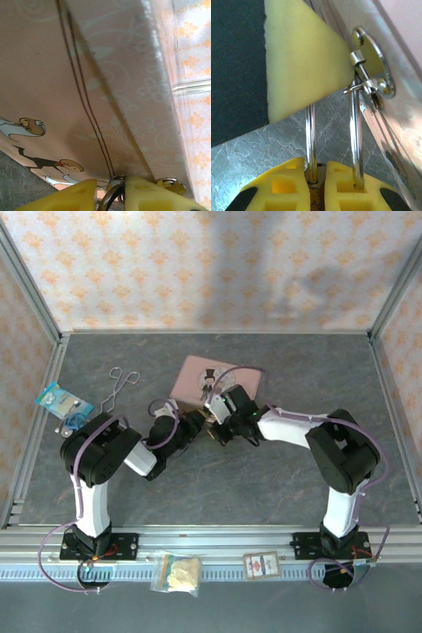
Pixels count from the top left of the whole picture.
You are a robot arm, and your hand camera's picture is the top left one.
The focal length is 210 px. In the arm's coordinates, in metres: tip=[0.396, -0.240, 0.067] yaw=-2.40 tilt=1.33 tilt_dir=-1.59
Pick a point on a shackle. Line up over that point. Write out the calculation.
Shackle: pixel (102, 210)
Where the gripper would land: (112, 187)
Gap right in the picture ~ -0.014 m
Gap up in the picture ~ -0.008 m
Picture right, in the arm's axes = (cos(yaw), sin(yaw)) = (cos(-2.40), sin(-2.40)) = (-0.737, -0.675)
Picture up, in the arm's axes = (-sin(yaw), cos(yaw)) = (0.675, -0.737)
Move = gap right * picture right + gap up * picture up = -0.014 * (-0.737, -0.675) + (-0.008) * (0.675, -0.737) = (0.005, 0.015) m
Target = tip + move = (0.396, -0.240) + (0.005, 0.015) = (0.401, -0.225) m
Distance to move = sqrt(0.005**2 + 0.015**2) = 0.016 m
Lined up before moving (within 0.02 m)? 0.016 < 0.02, so yes
